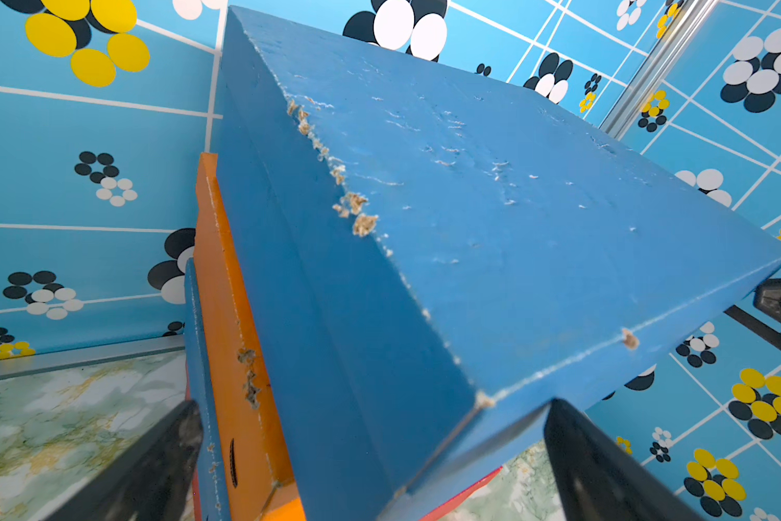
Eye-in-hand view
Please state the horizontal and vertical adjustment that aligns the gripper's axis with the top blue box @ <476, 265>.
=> Shift 3.4 cm right and 2.7 cm up.
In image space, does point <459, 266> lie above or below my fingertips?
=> In the camera image, point <459, 266> is above the fingertips.
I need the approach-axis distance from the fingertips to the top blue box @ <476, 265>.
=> 2.9 cm or so.
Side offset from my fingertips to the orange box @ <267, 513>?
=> 4.5 cm left, roughly.
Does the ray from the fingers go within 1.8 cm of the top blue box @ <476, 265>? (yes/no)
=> No.
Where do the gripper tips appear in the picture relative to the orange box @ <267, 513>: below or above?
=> In the picture, the gripper tips are above the orange box @ <267, 513>.
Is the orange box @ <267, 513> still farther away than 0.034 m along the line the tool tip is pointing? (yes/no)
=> No.
